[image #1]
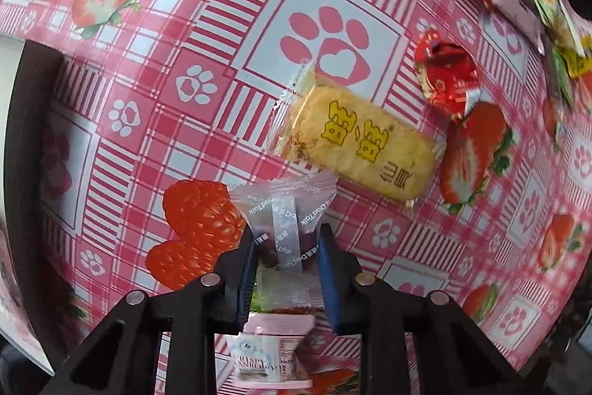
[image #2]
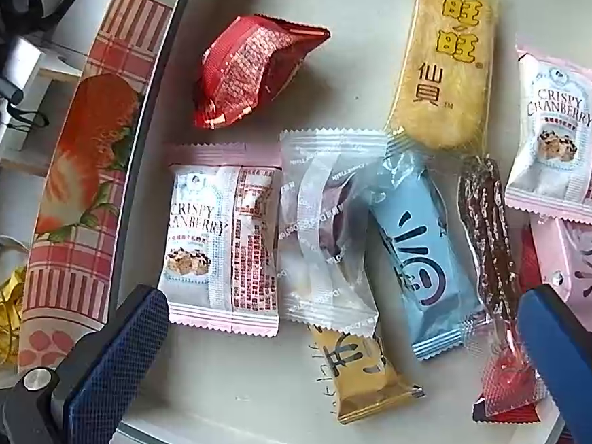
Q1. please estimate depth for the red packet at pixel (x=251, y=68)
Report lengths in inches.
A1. Roughly 6.1 in.

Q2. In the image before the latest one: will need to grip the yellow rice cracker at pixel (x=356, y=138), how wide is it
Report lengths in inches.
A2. That'd be about 1.4 in.

